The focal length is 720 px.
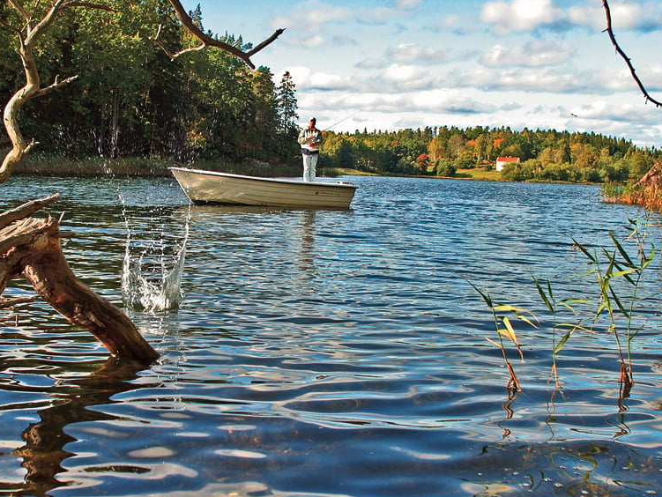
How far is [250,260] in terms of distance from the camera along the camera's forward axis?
43.0ft

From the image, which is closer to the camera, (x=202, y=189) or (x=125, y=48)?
(x=202, y=189)

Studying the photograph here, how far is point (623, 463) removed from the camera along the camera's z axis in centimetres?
402

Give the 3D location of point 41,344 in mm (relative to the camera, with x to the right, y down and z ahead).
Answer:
(-2599, 861, 6534)

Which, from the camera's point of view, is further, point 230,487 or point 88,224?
point 88,224

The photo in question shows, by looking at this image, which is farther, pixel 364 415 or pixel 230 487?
pixel 364 415

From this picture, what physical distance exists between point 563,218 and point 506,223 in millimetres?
5250

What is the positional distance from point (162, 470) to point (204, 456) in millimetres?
261

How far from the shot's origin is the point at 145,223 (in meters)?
19.7

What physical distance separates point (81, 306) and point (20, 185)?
27611mm

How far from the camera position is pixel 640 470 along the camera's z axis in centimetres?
392

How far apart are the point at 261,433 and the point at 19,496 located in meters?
1.41

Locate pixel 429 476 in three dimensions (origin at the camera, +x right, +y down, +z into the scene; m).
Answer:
(0.53, 1.21, 3.80)

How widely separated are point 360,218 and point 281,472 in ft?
69.3

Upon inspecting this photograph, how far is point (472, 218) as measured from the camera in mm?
27821

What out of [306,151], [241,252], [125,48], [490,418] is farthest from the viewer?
[125,48]

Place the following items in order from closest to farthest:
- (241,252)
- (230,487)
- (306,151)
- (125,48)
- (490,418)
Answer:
1. (230,487)
2. (490,418)
3. (241,252)
4. (306,151)
5. (125,48)

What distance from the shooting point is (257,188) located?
86.2ft

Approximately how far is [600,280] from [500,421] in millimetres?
1673

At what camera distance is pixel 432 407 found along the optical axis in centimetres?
503

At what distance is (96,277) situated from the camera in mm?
10346

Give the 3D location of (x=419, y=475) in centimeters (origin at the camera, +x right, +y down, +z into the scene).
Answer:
(47, 121, 381)

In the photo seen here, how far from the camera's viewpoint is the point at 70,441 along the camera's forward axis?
4.15 meters
